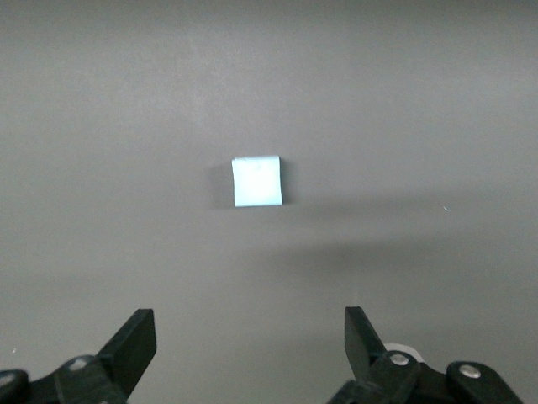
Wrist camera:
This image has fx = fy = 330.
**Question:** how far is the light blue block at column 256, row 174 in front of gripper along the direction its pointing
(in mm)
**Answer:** About 274mm

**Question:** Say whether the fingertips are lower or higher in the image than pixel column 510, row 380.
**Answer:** Higher

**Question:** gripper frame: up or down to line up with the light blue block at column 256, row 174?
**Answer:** Up

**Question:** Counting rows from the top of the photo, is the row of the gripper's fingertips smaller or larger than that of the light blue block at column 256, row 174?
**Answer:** Larger

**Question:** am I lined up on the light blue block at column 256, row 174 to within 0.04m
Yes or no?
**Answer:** No

